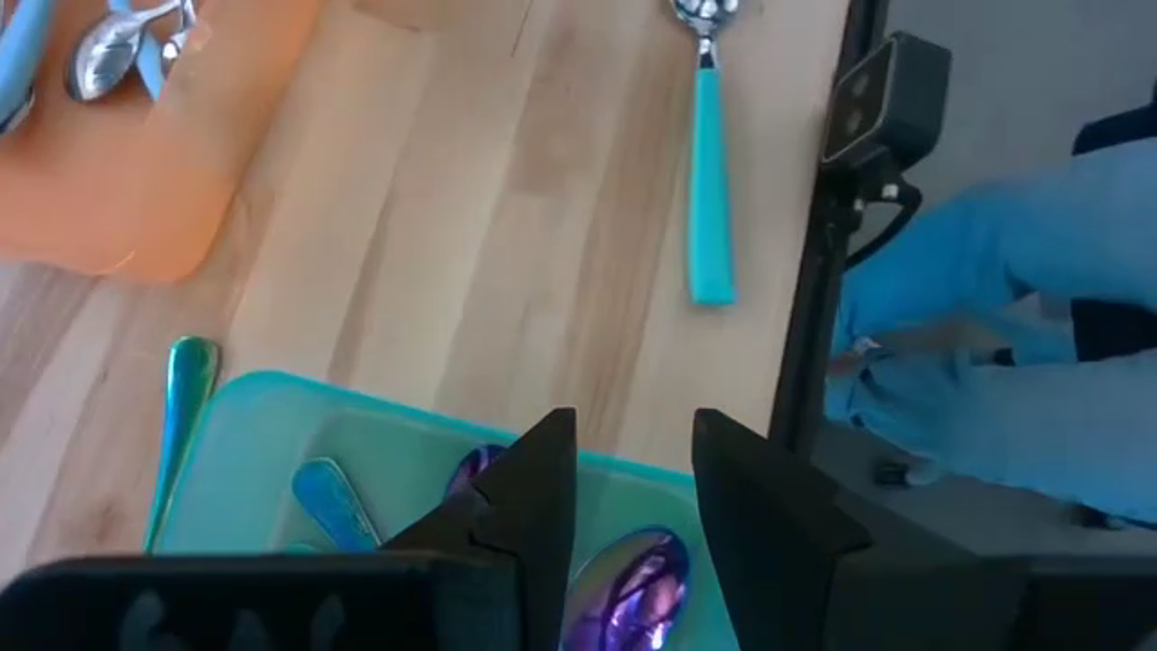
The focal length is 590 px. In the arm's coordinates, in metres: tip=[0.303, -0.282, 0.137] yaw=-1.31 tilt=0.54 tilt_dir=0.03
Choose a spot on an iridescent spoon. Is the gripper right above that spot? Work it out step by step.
Iridescent spoon: pixel (628, 586)
Going straight down, the gripper lands at: (563, 433)
Offset right in the picture ≈ 0.025 m
Offset up in the picture ≈ -0.061 m
Picture right, in the arm's axes = (cos(yaw), sin(yaw)) = (cos(-1.31), sin(-1.31)) = (0.258, -0.966)
Picture up, in the arm's axes = (-sin(yaw), cos(yaw)) = (0.966, 0.258)
Move = offset right × picture right + offset up × picture up = 0.025 × (0.258, -0.966) + (-0.061) × (0.966, 0.258) = (-0.052, -0.040) m
New position = tip + move = (0.303, -0.282) + (-0.052, -0.040) = (0.251, -0.322) m
Length of the move = √((-0.052)² + (-0.040)²) = 0.066 m
Lined up (within 0.02 m)? 0.066 ≥ 0.02, so no
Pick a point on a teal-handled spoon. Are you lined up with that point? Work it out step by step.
Teal-handled spoon: pixel (194, 353)
Going straight down, the gripper lands at: (563, 433)
Offset right in the picture ≈ -0.151 m
Offset up in the picture ≈ 0.032 m
Picture right, in the arm's axes = (cos(yaw), sin(yaw)) = (cos(-1.31), sin(-1.31)) = (0.258, -0.966)
Picture up, in the arm's axes = (-sin(yaw), cos(yaw)) = (0.966, 0.258)
Move = offset right × picture right + offset up × picture up = -0.151 × (0.258, -0.966) + 0.032 × (0.966, 0.258) = (-0.008, 0.154) m
New position = tip + move = (0.303, -0.282) + (-0.008, 0.154) = (0.295, -0.128) m
Length of the move = √((-0.008)² + 0.154²) = 0.154 m
Lined up (within 0.02 m)? 0.154 ≥ 0.02, so no
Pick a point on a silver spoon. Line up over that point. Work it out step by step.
Silver spoon: pixel (105, 51)
Going straight down, the gripper lands at: (563, 433)
Offset right in the picture ≈ -0.197 m
Offset up in the picture ≈ 0.161 m
Picture right, in the arm's axes = (cos(yaw), sin(yaw)) = (cos(-1.31), sin(-1.31)) = (0.258, -0.966)
Picture up, in the arm's axes = (-sin(yaw), cos(yaw)) = (0.966, 0.258)
Move = offset right × picture right + offset up × picture up = -0.197 × (0.258, -0.966) + 0.161 × (0.966, 0.258) = (0.105, 0.232) m
New position = tip + move = (0.303, -0.282) + (0.105, 0.232) = (0.408, -0.050) m
Length of the move = √(0.105² + 0.232²) = 0.255 m
Lined up to begin with (within 0.02 m)? 0.255 ≥ 0.02, so no
